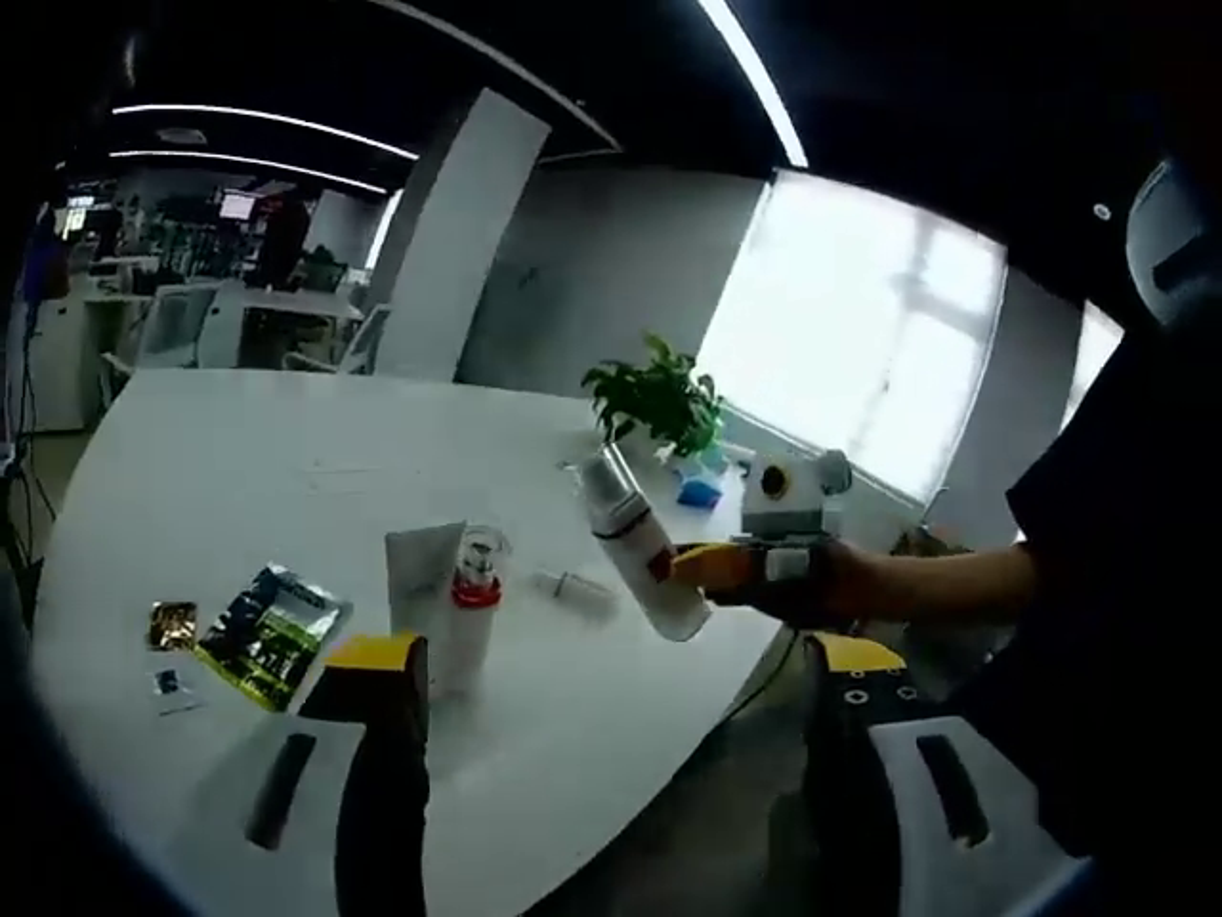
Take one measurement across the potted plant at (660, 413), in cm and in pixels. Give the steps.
Actual size ≈ 31.6 cm
Endpoints: (629, 363), (686, 455)
Apparent size = √((686 - 629)² + (455 - 363)²) = 108 px
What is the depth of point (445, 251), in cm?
253.7
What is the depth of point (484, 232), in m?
2.668
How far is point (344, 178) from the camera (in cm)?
366.7
